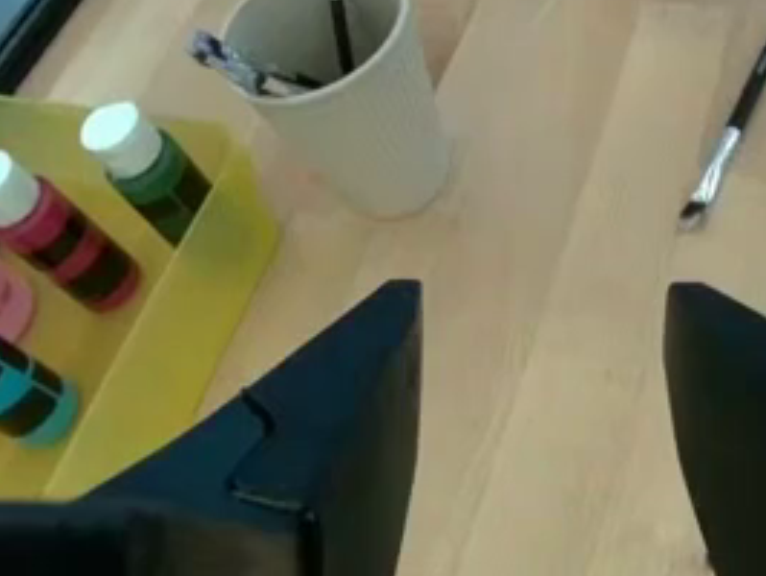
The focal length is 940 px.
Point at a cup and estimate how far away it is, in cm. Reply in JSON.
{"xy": [361, 125], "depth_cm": 38.1}
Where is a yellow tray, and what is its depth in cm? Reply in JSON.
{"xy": [142, 352], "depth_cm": 37.2}
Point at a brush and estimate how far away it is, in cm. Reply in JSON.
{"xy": [692, 217], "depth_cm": 40.2}
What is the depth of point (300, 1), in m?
0.414
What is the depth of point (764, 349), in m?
0.085
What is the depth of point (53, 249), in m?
0.420
